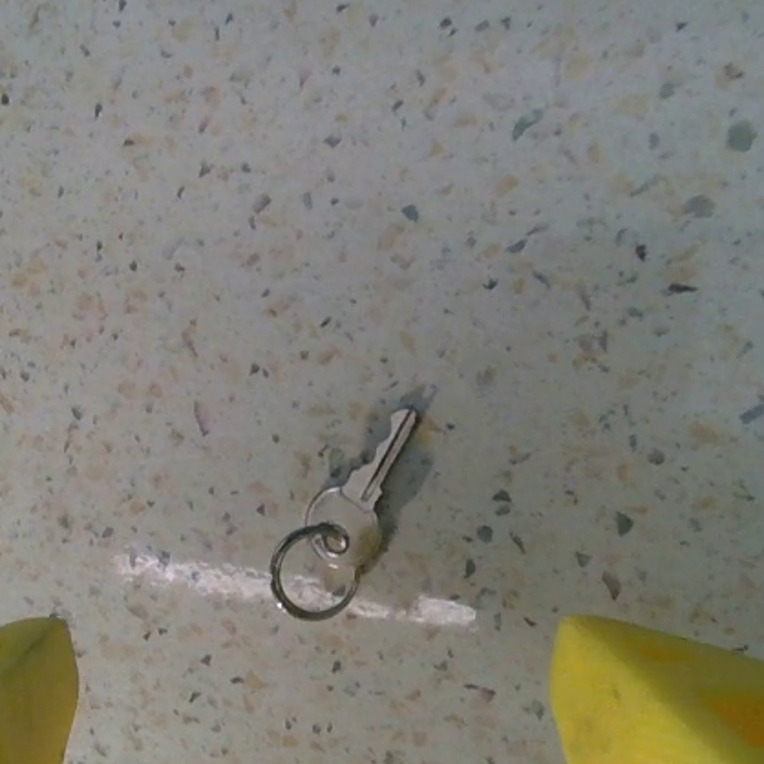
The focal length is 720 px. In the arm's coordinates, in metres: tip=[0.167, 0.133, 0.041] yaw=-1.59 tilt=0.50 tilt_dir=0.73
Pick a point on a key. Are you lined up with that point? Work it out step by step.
Key: pixel (346, 518)
Where the gripper would land: (377, 568)
Gap right in the picture ≈ -0.006 m
Gap up in the picture ≈ 0.009 m
Picture right, in the arm's axes = (cos(yaw), sin(yaw)) = (cos(-1.59), sin(-1.59)) = (-0.019, -1.000)
Picture up, in the arm's axes = (-sin(yaw), cos(yaw)) = (1.000, -0.019)
Move = gap right × picture right + gap up × picture up = -0.006 × (-0.019, -1.000) + 0.009 × (1.000, -0.019) = (0.009, 0.006) m
New position = tip + move = (0.167, 0.133) + (0.009, 0.006) = (0.176, 0.139) m
Distance to move = √(0.009² + 0.006²) = 0.011 m
Lined up (within 0.02 m)? 0.011 < 0.02, so yes
